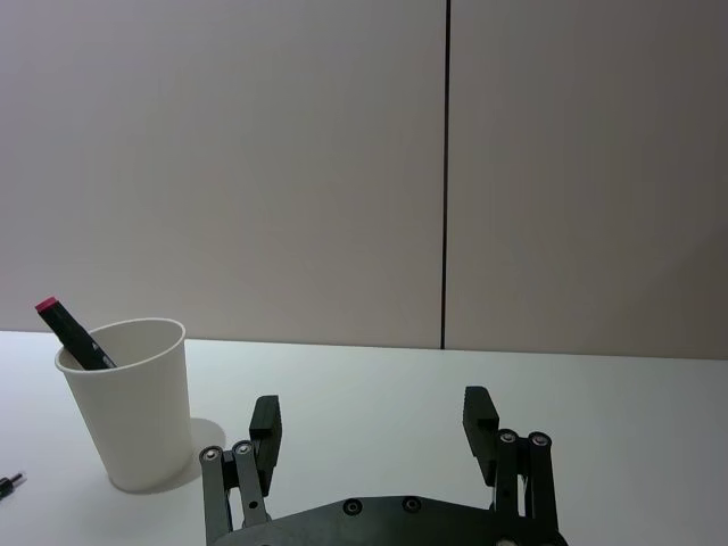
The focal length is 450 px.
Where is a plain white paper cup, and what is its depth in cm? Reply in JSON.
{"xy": [132, 404], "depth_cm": 30.9}
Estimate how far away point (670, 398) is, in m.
0.447
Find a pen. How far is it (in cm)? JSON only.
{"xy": [72, 334], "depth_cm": 31.7}
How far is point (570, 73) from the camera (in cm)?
42.2
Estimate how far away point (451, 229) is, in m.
0.495
